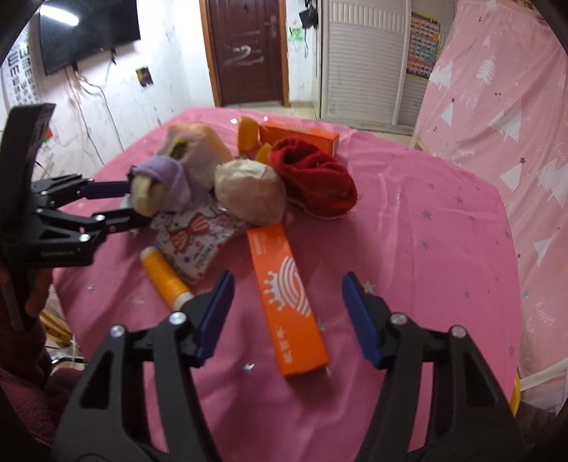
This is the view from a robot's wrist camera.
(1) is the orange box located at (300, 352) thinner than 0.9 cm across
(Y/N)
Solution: N
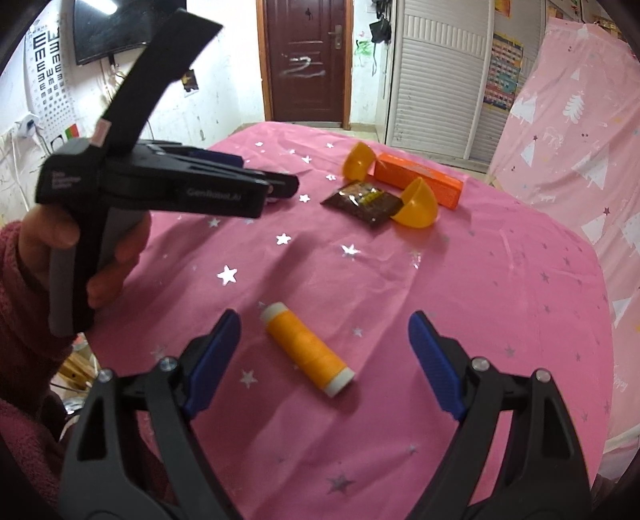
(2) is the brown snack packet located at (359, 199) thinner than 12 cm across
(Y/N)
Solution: Y
